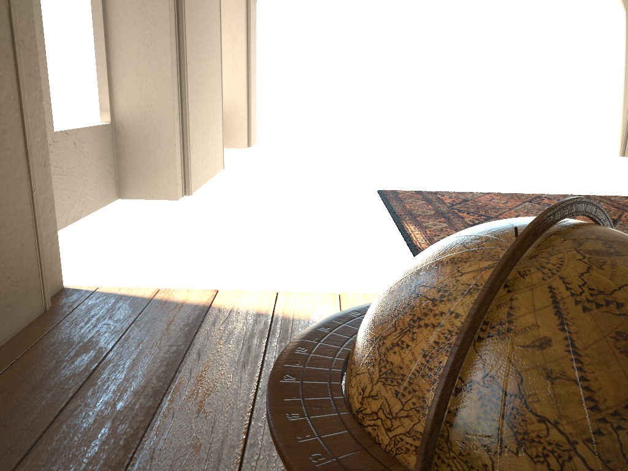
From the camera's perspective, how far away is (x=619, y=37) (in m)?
16.5

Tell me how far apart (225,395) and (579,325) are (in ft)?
7.93

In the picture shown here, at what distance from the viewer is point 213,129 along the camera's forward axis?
10.4 meters

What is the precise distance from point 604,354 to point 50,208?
4341 millimetres

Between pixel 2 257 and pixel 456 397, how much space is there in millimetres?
3454

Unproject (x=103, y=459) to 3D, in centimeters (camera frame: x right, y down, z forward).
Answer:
(-97, 98, 250)

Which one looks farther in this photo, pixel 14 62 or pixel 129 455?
pixel 14 62

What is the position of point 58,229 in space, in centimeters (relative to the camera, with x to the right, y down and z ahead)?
(-301, -20, 640)

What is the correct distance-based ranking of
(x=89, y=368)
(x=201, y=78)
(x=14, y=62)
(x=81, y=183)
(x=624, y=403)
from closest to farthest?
(x=624, y=403), (x=89, y=368), (x=14, y=62), (x=81, y=183), (x=201, y=78)

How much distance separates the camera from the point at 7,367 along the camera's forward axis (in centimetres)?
329

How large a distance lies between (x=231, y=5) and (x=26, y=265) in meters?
12.9

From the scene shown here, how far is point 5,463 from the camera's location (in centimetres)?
245

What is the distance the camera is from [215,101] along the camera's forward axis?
34.8ft

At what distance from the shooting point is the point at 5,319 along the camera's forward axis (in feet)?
11.8

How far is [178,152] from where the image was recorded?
828 cm

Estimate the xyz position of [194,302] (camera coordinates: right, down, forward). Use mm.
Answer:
(-961, 451, 4357)

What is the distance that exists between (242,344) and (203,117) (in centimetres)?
671

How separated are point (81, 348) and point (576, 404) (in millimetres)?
3331

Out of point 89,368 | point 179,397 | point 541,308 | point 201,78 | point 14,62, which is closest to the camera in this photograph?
point 541,308

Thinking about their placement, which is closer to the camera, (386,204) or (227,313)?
(227,313)

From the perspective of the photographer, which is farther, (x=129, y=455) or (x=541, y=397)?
(x=129, y=455)

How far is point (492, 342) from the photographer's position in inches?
37.9

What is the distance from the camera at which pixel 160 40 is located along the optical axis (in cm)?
769
